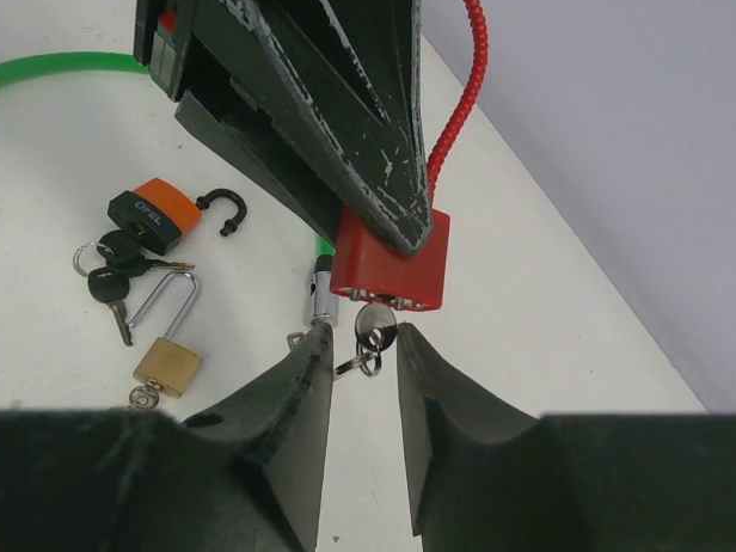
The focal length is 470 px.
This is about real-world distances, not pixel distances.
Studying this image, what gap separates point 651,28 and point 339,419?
1.730ft

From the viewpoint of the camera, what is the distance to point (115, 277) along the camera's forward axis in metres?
0.285

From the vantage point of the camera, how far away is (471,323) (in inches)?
16.72

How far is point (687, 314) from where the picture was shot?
559 millimetres

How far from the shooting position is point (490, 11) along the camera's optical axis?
2.046 ft

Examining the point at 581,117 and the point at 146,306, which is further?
the point at 581,117

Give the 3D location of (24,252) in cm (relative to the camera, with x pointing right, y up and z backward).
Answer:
(-20.4, 1.4, -27.4)

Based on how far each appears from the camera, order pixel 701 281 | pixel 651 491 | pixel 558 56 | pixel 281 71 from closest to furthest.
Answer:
pixel 651 491
pixel 281 71
pixel 701 281
pixel 558 56

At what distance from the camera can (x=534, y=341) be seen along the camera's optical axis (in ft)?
1.492

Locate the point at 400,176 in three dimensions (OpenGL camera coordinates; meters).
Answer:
(0.009, 0.028, -0.129)

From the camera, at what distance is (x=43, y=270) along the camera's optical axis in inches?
10.80

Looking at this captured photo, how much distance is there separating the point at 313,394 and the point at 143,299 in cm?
23.7

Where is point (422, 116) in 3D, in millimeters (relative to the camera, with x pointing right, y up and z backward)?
(65, 192, -560)

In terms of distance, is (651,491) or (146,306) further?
(146,306)

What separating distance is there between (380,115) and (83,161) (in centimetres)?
28.1

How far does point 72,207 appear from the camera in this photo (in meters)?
0.301

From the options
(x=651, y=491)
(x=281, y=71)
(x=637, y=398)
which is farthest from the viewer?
(x=637, y=398)

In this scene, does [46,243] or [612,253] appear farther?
[612,253]

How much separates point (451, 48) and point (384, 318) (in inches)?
25.52

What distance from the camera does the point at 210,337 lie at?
0.994ft

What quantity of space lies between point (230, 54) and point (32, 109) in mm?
300

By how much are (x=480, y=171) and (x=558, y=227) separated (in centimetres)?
12.5

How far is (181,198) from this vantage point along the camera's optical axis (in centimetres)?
32.0
